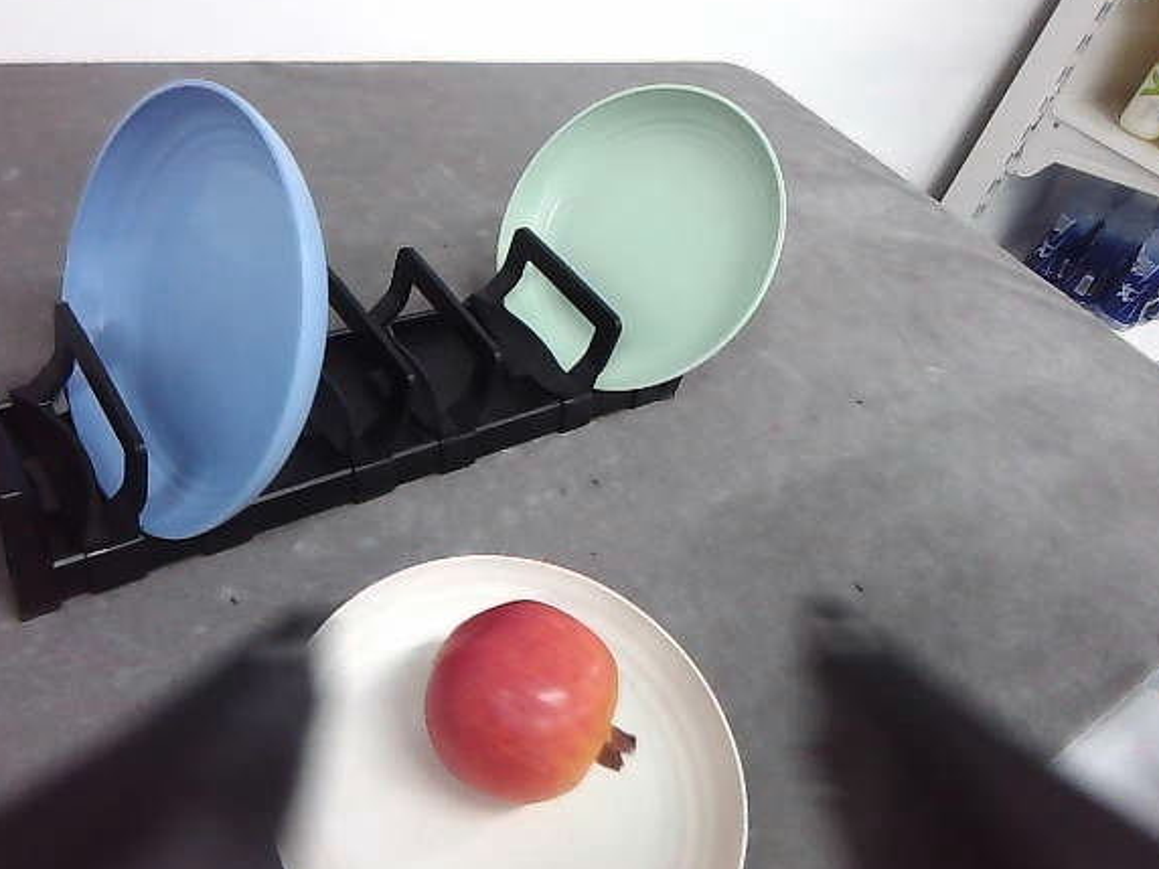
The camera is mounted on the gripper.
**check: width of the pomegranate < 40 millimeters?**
No.

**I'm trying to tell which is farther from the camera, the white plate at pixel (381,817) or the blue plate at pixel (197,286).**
blue plate

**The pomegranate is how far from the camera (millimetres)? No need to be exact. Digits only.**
359

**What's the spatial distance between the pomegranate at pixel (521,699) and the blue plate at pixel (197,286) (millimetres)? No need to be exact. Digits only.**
248

